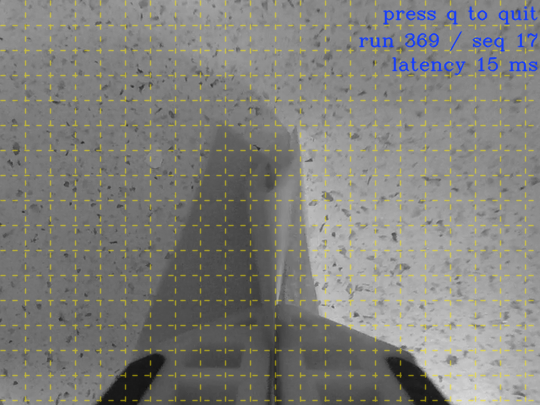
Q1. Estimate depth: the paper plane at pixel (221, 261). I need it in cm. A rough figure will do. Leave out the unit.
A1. 13

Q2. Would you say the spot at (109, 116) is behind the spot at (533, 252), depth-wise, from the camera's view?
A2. Yes.

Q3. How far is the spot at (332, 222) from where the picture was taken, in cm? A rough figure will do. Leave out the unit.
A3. 13

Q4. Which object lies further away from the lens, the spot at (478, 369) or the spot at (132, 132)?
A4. spot at (132, 132)

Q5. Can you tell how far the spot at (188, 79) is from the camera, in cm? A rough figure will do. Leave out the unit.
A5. 14

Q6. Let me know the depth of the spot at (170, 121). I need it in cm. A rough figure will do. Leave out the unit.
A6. 14

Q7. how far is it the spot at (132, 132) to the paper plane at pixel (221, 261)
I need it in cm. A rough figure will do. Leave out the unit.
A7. 7

